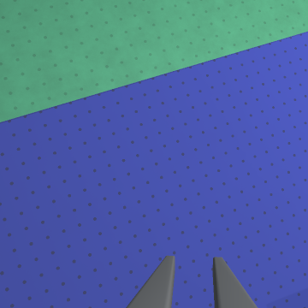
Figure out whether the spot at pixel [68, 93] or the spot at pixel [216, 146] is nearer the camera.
spot at pixel [216, 146]
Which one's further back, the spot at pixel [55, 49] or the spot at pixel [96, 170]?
spot at pixel [55, 49]
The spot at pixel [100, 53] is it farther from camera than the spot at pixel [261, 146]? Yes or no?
Yes
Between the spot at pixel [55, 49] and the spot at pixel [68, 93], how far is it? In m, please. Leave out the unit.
0.172
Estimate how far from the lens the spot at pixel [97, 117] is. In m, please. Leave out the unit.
0.296
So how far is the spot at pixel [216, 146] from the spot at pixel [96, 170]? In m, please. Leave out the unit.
0.116
